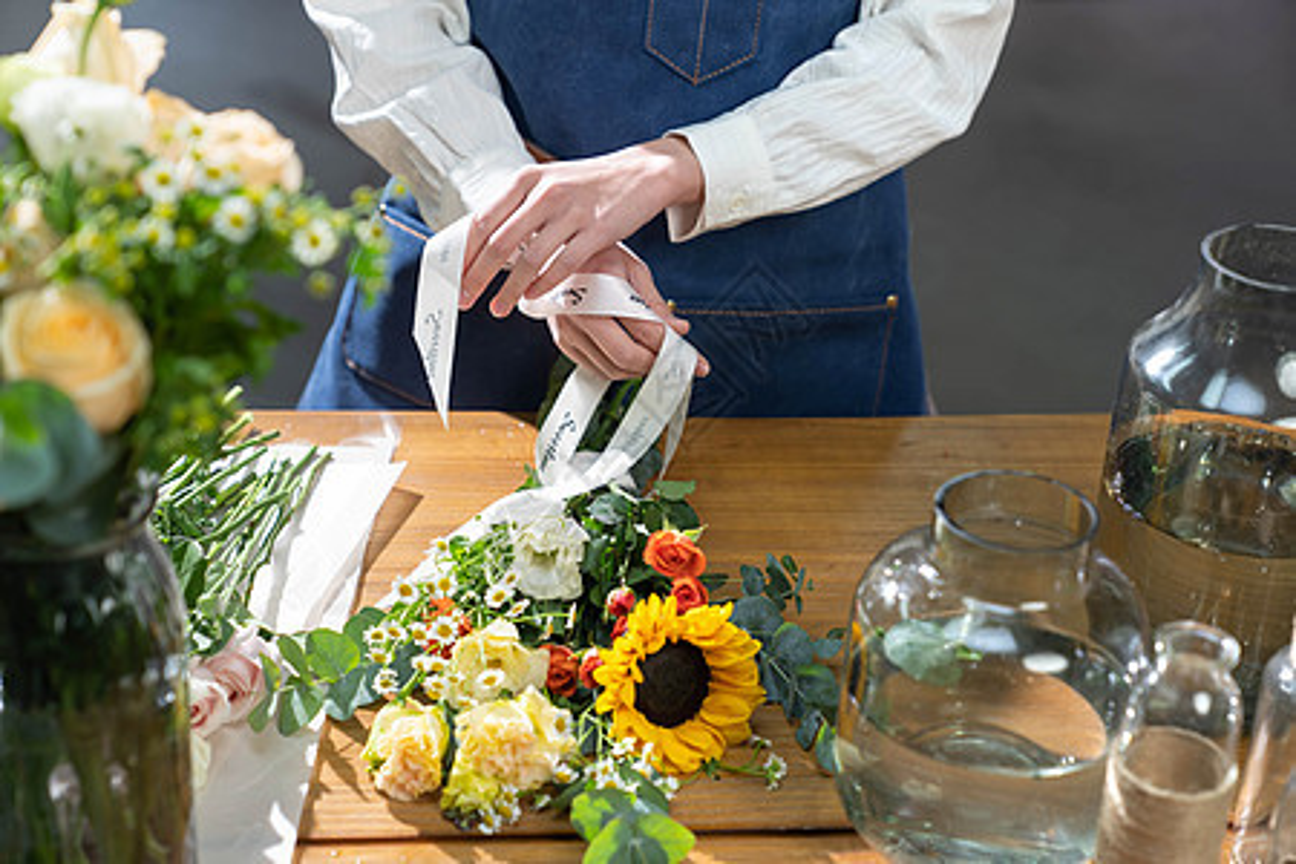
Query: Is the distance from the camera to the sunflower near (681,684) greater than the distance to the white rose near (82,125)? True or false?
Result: true
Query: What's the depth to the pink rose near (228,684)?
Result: 1.50m
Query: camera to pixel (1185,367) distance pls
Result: 1.51m
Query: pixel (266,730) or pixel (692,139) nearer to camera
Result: pixel (266,730)
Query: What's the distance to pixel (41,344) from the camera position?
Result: 1.11m
